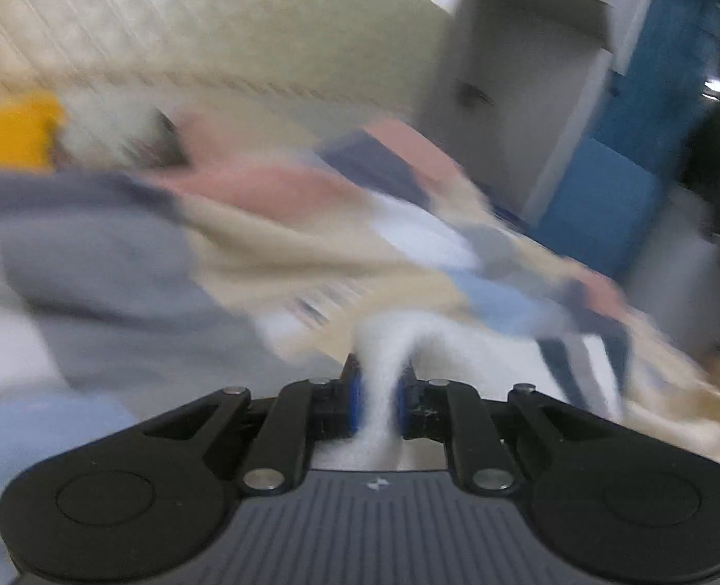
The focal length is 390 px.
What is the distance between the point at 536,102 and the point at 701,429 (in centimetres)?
141.1

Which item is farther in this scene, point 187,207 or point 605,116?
point 605,116

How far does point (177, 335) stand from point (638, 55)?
2.496 metres

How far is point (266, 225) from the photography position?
1.095 ft

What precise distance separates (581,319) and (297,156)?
539 mm

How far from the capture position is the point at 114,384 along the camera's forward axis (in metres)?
0.233

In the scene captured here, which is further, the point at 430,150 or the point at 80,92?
the point at 430,150

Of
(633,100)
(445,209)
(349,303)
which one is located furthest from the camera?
(633,100)

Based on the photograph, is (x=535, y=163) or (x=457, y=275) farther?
(x=535, y=163)

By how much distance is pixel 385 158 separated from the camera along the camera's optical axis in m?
0.665

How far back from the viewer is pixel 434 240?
51.6cm

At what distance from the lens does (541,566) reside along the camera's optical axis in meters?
0.039

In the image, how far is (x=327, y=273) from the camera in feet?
1.254

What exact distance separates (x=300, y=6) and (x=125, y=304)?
68.2 centimetres

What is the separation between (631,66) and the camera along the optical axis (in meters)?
1.524

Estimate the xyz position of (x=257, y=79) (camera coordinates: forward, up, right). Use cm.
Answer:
(66.4, 41.2, -20.7)

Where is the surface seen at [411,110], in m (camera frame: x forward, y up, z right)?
(1.104, 0.558, 0.154)

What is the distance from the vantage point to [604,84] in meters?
1.242

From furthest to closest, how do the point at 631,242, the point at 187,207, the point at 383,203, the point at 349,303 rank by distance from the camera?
the point at 631,242 → the point at 383,203 → the point at 349,303 → the point at 187,207

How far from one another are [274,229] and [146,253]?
11.5 cm

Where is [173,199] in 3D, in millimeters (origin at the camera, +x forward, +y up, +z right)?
(302, 78, -161)

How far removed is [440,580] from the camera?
40 millimetres

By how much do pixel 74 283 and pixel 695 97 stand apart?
8.349 feet
